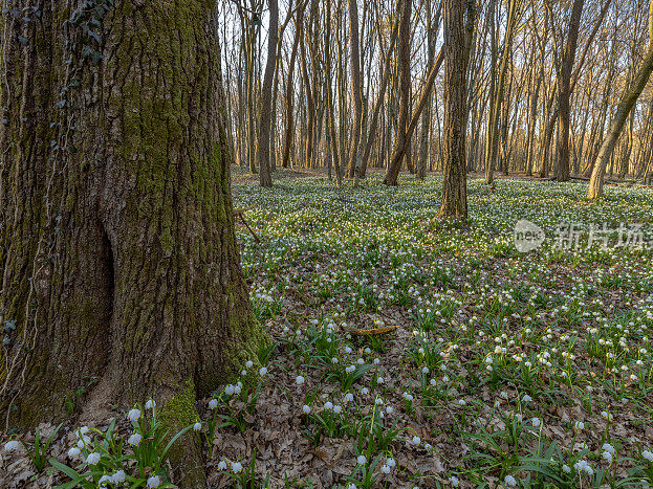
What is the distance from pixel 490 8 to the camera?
738 inches

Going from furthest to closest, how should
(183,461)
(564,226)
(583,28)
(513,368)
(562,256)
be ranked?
(583,28), (564,226), (562,256), (513,368), (183,461)

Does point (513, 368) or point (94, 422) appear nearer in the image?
point (94, 422)

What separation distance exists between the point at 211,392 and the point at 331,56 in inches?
649

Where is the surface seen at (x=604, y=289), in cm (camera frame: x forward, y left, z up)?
(548, -447, -72)

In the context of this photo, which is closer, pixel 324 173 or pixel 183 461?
pixel 183 461

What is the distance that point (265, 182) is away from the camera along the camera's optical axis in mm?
16802

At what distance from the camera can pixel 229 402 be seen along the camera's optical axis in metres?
2.59

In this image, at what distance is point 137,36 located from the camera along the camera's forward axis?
84.3 inches

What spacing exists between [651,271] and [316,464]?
6.96 m

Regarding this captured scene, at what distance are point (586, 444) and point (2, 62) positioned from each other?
16.3 feet

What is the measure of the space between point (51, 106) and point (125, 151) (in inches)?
21.6

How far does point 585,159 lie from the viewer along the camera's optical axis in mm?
38873

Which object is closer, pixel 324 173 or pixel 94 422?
pixel 94 422

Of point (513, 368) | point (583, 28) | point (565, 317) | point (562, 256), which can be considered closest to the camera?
point (513, 368)

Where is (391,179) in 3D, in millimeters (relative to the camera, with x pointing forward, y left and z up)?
(17749, -3422, 3439)

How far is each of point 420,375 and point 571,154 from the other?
40.0 m

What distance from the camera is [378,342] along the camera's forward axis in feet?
12.2

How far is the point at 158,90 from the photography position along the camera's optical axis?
7.33 ft

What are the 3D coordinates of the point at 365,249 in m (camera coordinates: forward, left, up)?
(7.09, -0.81, -0.10)

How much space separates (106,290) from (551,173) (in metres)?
32.8

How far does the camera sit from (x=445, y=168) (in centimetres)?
858

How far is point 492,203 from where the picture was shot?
12.0m
